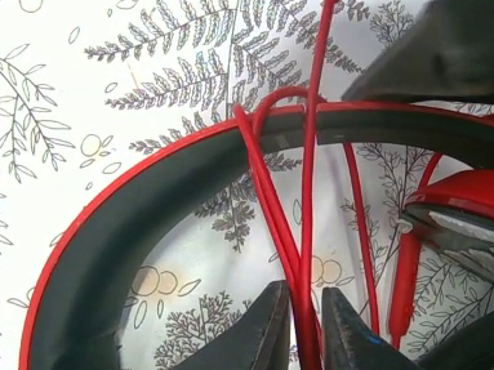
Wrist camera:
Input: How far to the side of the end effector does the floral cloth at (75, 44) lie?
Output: 84mm to the left, approximately.
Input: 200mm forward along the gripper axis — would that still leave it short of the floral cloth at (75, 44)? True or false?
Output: False
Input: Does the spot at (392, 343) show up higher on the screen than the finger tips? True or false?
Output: False.
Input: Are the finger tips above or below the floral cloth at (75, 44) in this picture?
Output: The finger tips appear below the floral cloth at (75, 44) in the picture.
